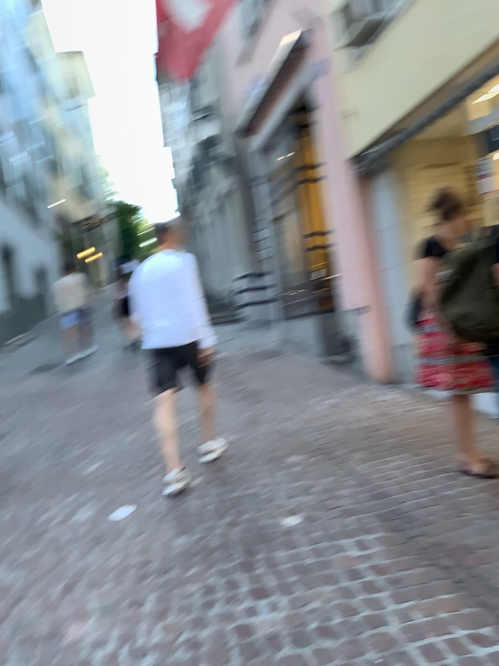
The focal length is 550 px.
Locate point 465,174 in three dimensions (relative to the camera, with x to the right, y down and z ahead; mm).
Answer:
(1624, -1133, 4152)

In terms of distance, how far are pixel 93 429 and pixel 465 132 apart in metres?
3.81

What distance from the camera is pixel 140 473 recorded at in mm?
3887

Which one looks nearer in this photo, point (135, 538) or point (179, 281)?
point (135, 538)

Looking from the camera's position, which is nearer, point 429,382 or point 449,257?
point 449,257

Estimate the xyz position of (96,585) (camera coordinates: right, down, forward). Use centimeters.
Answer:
(-70, 120, 256)

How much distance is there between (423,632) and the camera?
2.05 m

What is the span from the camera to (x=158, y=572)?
8.61 ft

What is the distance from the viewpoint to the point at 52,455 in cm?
431

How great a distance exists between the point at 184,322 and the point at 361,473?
60.0 inches

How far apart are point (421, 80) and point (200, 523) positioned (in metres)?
3.51

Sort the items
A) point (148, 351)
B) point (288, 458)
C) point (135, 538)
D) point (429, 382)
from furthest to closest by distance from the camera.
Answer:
point (288, 458)
point (148, 351)
point (429, 382)
point (135, 538)

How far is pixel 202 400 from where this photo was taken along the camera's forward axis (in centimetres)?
429

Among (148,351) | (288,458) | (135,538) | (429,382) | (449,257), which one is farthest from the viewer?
(288,458)

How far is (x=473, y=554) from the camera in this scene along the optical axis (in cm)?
255

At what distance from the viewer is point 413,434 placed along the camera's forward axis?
4102mm

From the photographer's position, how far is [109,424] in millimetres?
4750

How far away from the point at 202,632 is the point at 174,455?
176 centimetres

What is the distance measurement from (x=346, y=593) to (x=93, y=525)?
155 centimetres

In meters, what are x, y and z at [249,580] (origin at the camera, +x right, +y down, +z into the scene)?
(0.01, 1.14, 2.48)

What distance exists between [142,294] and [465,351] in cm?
205

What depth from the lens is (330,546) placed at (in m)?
2.73
